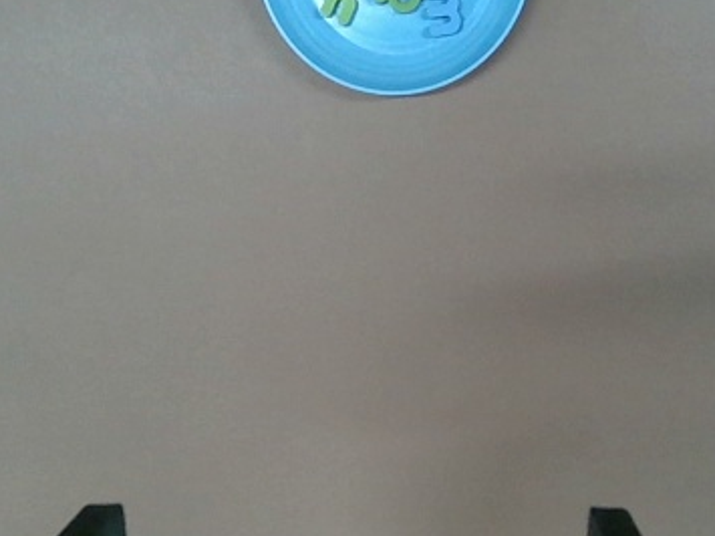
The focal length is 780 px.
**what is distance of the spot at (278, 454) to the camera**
That's 66.6 centimetres.

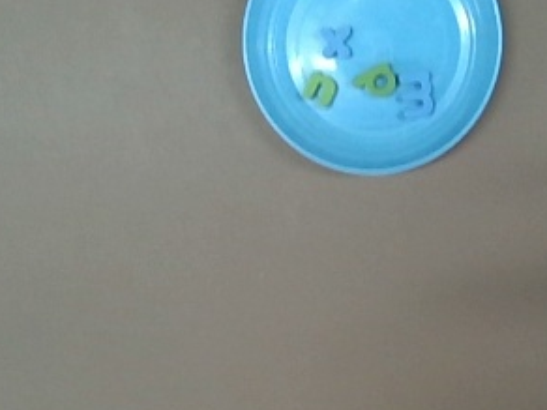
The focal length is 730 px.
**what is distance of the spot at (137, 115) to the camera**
That's 62.0 centimetres.

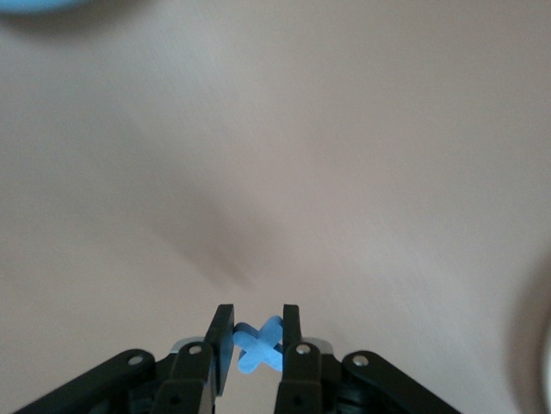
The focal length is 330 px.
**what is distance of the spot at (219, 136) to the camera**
That's 22.3 centimetres.

